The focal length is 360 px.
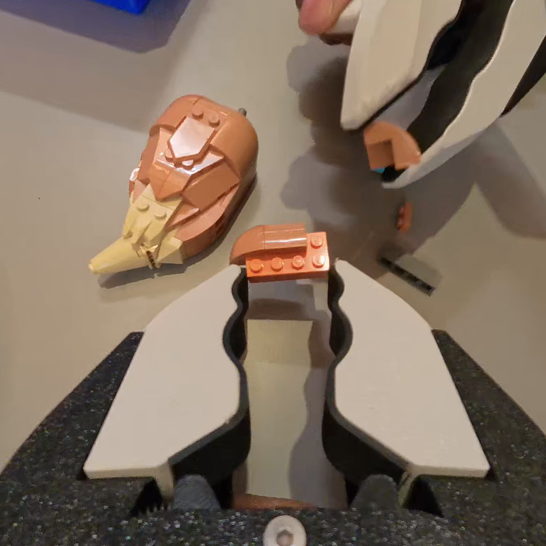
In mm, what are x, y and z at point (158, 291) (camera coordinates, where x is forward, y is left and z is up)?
(166, 51, -9)

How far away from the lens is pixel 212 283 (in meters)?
0.115

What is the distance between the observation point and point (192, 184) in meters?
0.159

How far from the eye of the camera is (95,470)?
2.43 inches

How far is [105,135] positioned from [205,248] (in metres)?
0.083

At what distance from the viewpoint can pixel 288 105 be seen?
223mm

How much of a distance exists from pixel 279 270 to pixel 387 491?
9.0cm

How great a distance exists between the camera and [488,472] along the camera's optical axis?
0.192ft

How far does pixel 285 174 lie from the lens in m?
0.203

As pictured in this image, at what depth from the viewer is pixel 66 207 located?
0.582 ft

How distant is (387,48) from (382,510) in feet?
0.373

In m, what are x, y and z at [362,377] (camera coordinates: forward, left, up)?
(0.078, -0.020, -0.023)

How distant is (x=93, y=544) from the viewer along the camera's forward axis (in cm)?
4.8

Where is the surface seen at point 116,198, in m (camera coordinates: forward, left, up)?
(0.183, 0.076, 0.036)

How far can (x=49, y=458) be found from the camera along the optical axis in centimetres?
6.4
